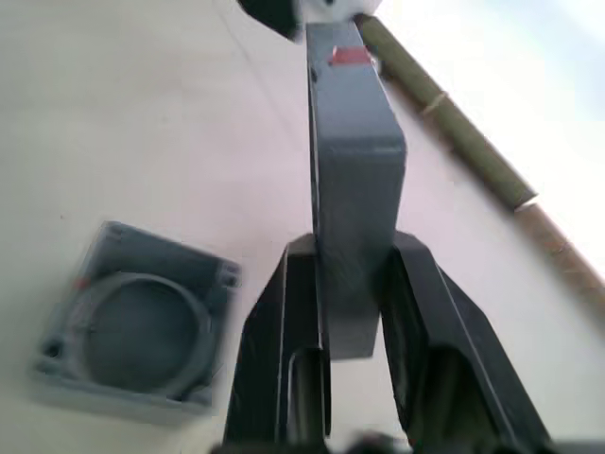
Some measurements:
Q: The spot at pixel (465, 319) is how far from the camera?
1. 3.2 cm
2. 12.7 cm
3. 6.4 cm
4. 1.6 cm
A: 3
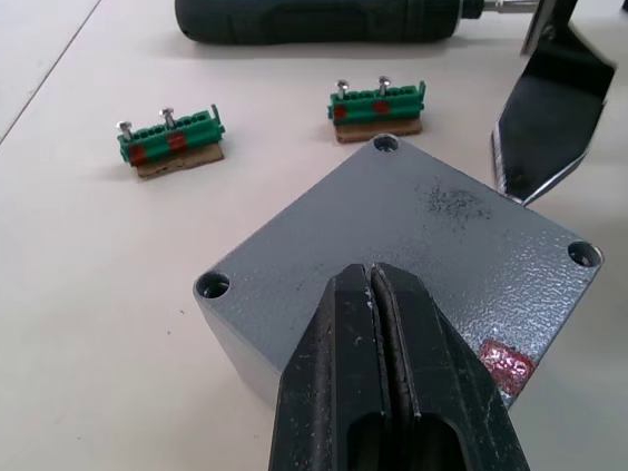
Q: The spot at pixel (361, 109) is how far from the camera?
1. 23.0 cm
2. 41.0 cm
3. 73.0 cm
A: 1
